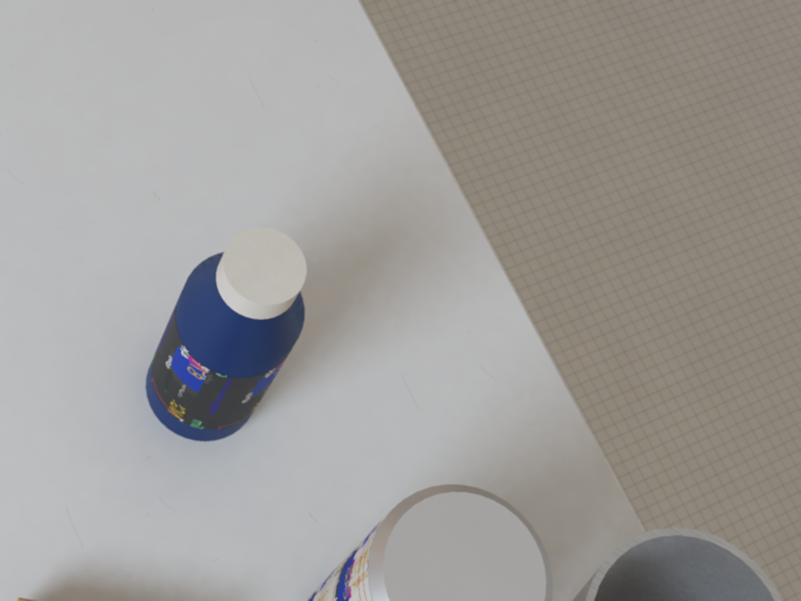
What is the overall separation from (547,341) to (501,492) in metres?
0.963

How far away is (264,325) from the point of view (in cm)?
62.9

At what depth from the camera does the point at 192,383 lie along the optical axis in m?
0.666

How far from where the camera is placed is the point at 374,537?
0.593 meters

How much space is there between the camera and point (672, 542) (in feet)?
2.143

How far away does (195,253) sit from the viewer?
0.748m

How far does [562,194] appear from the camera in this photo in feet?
5.822

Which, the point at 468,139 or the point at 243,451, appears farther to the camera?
the point at 468,139

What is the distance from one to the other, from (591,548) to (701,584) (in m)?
0.080

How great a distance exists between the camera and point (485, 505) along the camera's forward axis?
0.605 metres

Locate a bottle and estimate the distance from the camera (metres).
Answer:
[228, 336], 0.632 metres

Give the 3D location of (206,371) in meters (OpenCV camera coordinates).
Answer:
(-0.072, 0.026, 0.652)

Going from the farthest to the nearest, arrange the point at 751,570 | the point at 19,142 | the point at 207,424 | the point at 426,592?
the point at 19,142 → the point at 207,424 → the point at 751,570 → the point at 426,592

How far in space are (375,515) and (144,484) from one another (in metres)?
0.096

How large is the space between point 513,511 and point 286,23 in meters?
0.297

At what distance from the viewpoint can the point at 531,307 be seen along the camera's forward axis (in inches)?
67.37

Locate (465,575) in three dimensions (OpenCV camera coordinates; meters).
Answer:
(0.022, 0.093, 0.592)

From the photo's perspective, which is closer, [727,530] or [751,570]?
[751,570]
